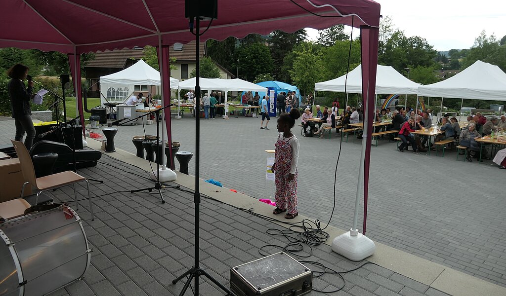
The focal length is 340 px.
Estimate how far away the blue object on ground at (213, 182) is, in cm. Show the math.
Edges: (204, 180), (222, 186)
Real span ≈ 37.0 cm
Apparent span = sqrt((222 - 204)^2 + (186 - 180)^2) = 19 px
Depth = focal length * real span / apparent span = 340 * 37.0 / 19 = 662.1 cm
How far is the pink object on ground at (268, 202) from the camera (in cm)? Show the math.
Edges: (258, 199), (275, 205)
Real span ≈ 29.3 cm
Apparent span = sqrt((275 - 258)^2 + (205 - 199)^2) = 18 px
Depth = focal length * real span / apparent span = 340 * 29.3 / 18 = 553.4 cm
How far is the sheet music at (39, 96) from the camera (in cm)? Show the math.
Edges: (44, 88), (35, 104)
Real span ≈ 29.8 cm
Apparent span = sqrt((44 - 35)^2 + (104 - 88)^2) = 18 px
Depth = focal length * real span / apparent span = 340 * 29.8 / 18 = 562.9 cm
